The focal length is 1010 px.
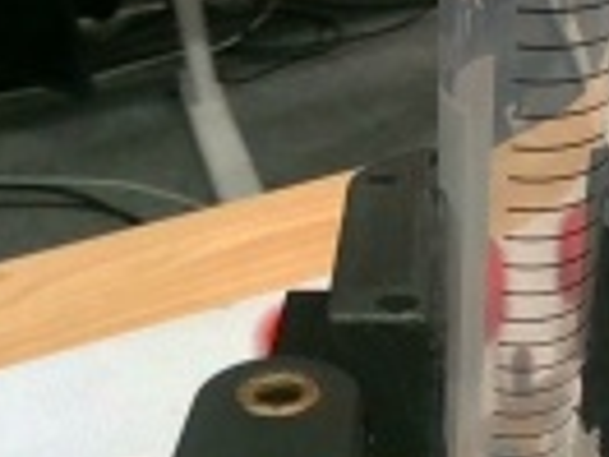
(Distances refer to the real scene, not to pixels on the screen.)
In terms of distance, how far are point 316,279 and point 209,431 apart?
35.4cm

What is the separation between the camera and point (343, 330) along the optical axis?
0.073 m

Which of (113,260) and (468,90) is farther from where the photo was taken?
(113,260)

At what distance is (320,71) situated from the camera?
188.9cm

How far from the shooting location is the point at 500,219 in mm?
79

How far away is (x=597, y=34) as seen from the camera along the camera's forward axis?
0.226ft

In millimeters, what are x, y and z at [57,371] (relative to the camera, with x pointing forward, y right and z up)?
(369, -86, -50)

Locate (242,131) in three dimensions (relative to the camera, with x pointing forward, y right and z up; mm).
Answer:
(1737, -100, 167)

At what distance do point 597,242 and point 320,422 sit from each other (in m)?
0.031

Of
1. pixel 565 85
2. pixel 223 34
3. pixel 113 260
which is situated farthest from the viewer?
pixel 223 34

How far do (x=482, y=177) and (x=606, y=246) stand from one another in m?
0.015

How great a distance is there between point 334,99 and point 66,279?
1.395 metres

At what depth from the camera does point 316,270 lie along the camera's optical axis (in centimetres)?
42.6

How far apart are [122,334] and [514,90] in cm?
35.4

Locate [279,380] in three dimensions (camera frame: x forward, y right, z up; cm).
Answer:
(7.1, -0.1, -1.1)

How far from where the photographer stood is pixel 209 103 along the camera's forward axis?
1.743 m

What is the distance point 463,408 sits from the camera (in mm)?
91

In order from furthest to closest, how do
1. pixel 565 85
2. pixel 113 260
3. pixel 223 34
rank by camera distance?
pixel 223 34
pixel 113 260
pixel 565 85

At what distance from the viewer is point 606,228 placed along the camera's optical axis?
0.082 metres

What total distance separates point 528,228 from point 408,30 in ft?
6.466

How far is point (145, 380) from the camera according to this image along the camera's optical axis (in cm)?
35.9

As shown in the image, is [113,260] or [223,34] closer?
[113,260]
